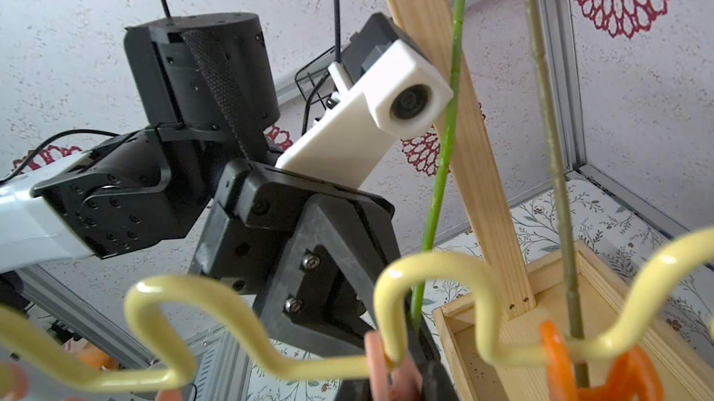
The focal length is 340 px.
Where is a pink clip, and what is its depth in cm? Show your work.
Location: (398, 387)
Endpoints: (372, 395), (421, 392)
Size in the image = √((421 − 372)² + (395 − 392)²) = 49 px
Real size ≈ 1.2 cm
Distance = focal length × real size / size in the image = 340 × 1.2 / 49 = 8.3 cm
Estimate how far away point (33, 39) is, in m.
0.475
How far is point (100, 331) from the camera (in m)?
0.695
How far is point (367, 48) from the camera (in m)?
0.155
